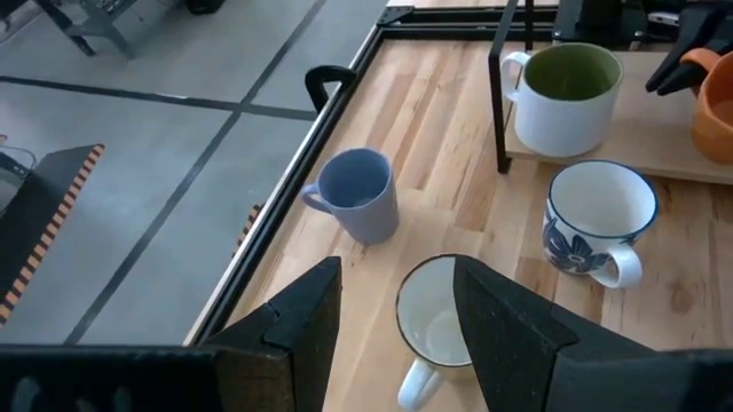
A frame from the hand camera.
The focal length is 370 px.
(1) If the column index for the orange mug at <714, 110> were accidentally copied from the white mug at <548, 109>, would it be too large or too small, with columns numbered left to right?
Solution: too small
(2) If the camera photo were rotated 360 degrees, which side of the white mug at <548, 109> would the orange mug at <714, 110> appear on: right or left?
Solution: right
